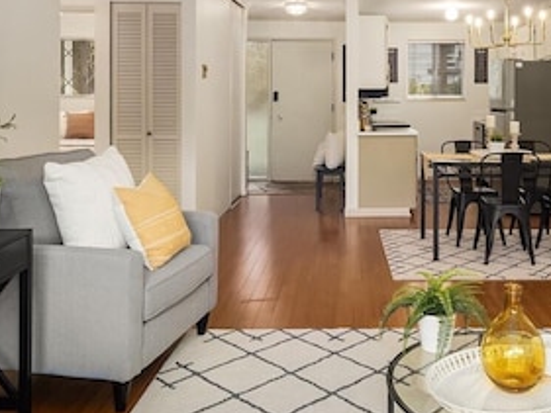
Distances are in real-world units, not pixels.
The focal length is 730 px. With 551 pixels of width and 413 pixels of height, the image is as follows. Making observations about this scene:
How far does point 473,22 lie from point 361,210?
9.16ft

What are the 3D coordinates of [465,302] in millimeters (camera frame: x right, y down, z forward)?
(571, 289, 2144)

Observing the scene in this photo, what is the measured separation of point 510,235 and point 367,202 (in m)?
1.92

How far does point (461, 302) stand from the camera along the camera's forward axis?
2.15 metres

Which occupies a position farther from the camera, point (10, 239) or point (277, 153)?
point (277, 153)

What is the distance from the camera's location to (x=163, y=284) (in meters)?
3.23

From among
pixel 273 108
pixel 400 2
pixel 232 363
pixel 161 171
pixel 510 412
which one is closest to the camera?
pixel 510 412

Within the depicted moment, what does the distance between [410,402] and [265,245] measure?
15.6 ft

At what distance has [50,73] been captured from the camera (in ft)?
17.9

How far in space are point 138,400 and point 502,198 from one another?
347 centimetres

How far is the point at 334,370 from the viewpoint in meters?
3.35

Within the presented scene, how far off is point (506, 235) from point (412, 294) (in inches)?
190

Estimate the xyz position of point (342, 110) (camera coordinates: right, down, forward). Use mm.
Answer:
(991, -1398, 10775)

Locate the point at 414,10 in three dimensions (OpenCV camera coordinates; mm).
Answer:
(1845, -2589, 9648)

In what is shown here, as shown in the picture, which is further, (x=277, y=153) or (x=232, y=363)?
(x=277, y=153)

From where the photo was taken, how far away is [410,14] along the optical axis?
10.1 meters

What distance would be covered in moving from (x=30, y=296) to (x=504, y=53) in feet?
23.6

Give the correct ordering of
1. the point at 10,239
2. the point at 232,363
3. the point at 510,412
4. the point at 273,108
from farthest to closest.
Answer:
the point at 273,108
the point at 232,363
the point at 10,239
the point at 510,412

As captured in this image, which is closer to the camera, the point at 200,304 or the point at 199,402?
the point at 199,402

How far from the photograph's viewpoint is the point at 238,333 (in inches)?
158

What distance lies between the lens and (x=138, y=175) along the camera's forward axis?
7.18 meters

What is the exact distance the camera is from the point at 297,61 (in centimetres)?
1132

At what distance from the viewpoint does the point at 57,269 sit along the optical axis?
306cm
